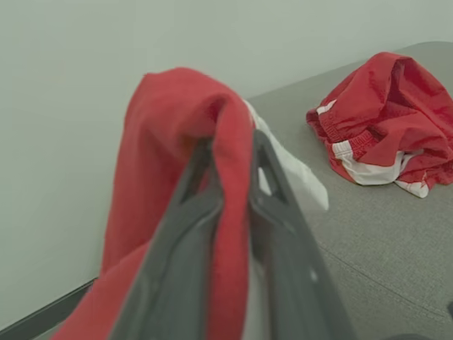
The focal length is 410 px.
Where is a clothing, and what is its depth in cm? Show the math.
Location: (391, 128)
Endpoints: (348, 76), (433, 186)
Span in the image = sqrt((433 - 348)^2 + (186 - 76)^2) = 139 px
Actual span: about 18.0 cm
Depth = focal length * actual span / span in the image = 410 * 18.0 / 139 = 53.1 cm
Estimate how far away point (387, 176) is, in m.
0.515
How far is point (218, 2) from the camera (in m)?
0.748
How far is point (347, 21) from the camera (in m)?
1.094
